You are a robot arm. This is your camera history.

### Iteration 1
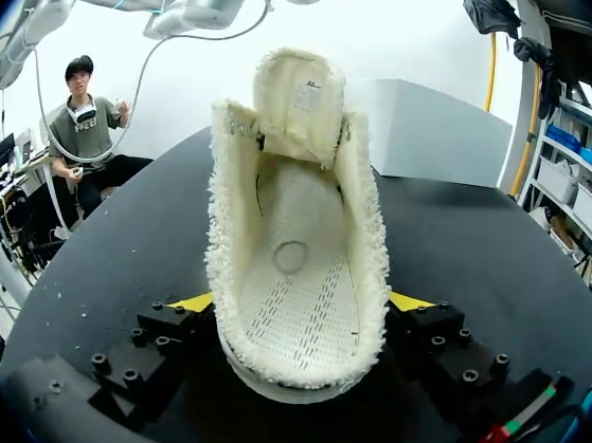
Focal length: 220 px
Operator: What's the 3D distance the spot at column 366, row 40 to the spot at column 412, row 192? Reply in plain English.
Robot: It's about 54.5 inches.

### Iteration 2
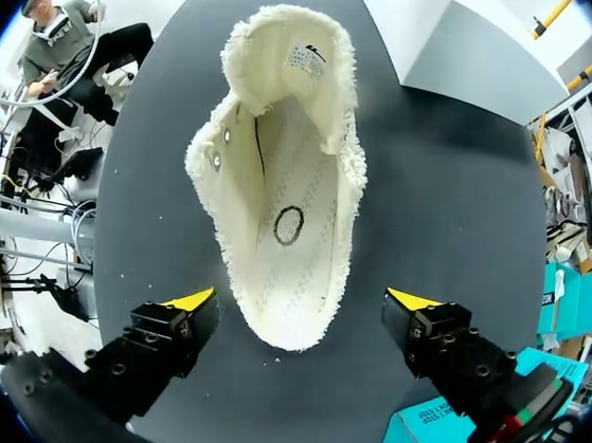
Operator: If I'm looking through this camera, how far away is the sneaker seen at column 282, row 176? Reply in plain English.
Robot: About 7.4 inches.
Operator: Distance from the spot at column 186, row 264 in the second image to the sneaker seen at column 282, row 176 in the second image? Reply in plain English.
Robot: They're about 4.7 inches apart.
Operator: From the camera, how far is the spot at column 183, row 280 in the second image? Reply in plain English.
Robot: Maybe 7.3 inches.

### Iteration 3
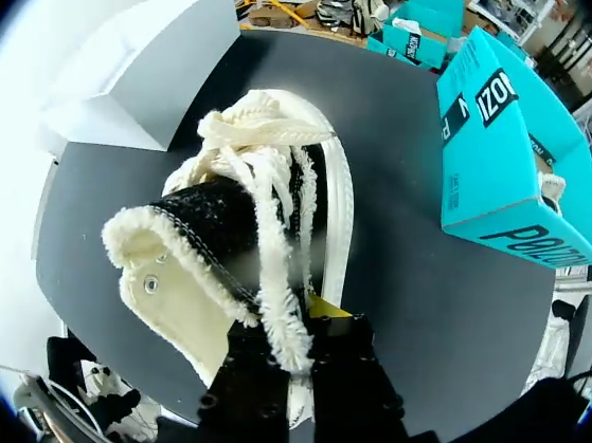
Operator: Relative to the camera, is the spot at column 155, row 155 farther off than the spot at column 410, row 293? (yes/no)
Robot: yes
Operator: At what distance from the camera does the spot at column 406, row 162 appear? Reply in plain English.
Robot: I'd estimate 10.3 inches.
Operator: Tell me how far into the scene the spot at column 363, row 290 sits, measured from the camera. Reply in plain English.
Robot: 9.2 inches from the camera.

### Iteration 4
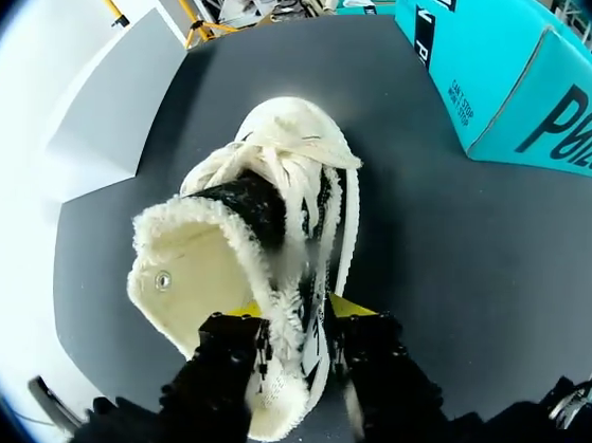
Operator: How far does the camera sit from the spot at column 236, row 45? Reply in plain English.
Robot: Roughly 10.9 inches.
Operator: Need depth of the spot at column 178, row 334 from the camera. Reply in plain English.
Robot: The camera is 3.6 inches from the spot at column 178, row 334.
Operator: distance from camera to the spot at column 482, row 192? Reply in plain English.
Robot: Close to 5.8 inches.
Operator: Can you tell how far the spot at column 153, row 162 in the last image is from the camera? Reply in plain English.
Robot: Depth: 9.5 inches.
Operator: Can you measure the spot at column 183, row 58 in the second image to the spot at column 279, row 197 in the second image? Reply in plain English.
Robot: About 10.0 inches, straight-line.
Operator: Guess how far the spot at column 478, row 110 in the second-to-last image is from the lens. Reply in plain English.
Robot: The camera is 6.7 inches from the spot at column 478, row 110 in the second-to-last image.
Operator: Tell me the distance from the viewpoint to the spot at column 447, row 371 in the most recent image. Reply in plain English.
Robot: Looks like 4.7 inches.
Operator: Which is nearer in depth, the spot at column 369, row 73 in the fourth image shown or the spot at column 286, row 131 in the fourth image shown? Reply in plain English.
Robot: The spot at column 286, row 131 in the fourth image shown, I think.
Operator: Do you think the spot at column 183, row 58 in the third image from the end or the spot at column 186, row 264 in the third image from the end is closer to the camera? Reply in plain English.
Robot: The spot at column 186, row 264 in the third image from the end is closer.
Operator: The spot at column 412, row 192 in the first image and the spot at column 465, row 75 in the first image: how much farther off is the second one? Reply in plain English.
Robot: It's 30.2 inches farther away.
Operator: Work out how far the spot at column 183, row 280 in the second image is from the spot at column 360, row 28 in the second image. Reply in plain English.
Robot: Looks like 15.6 inches.
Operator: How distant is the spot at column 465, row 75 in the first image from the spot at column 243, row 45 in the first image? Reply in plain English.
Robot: Looks like 63.1 inches.
